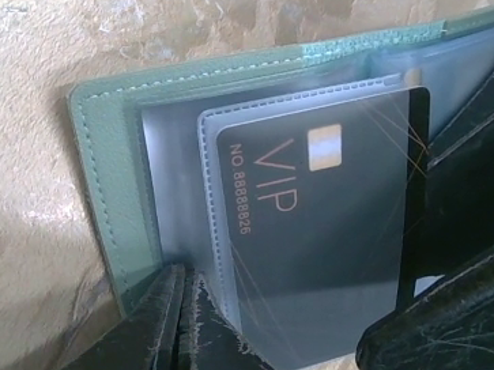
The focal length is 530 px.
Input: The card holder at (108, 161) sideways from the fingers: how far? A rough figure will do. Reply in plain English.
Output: The lateral offset of the card holder at (108, 161) from the gripper fingertips is 2 centimetres to the left.
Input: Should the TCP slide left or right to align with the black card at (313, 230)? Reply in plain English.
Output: Relative to the end effector, the black card at (313, 230) falls on the right.
